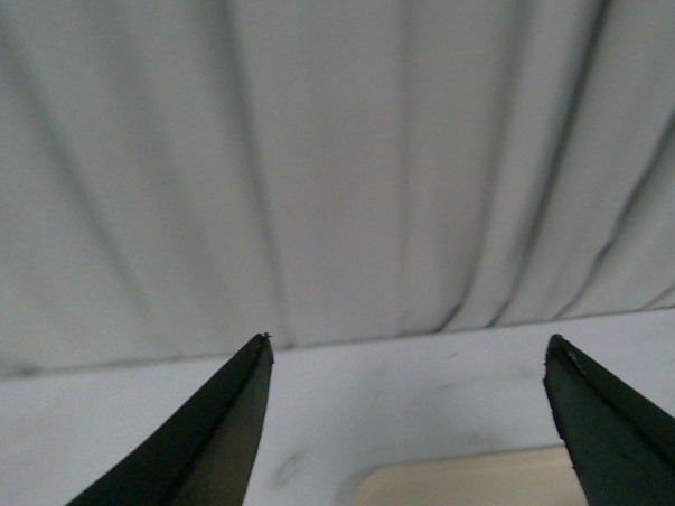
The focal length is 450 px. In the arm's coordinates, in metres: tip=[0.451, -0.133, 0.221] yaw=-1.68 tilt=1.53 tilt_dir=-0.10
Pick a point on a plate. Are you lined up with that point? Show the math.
Plate: pixel (470, 478)
Going straight down, the gripper lands: below the image
Offset right in the image: about 0.084 m
Offset up in the image: about 0.132 m
Image right, in the arm's axes = (cos(yaw), sin(yaw)) = (cos(-1.68), sin(-1.68)) = (-0.109, -0.994)
Image up, in the arm's axes = (-sin(yaw), cos(yaw)) = (0.994, -0.109)
Move = offset right * image right + offset up * image up = 0.084 * (-0.109, -0.994) + 0.132 * (0.994, -0.109) = (0.122, -0.098) m
Target = tip + move = (0.451, -0.133) + (0.122, -0.098) = (0.573, -0.231) m
Distance to move = sqrt(0.122^2 + (-0.098)^2) = 0.156 m
Lined up (within 0.02 m)? 0.156 >= 0.02, so no
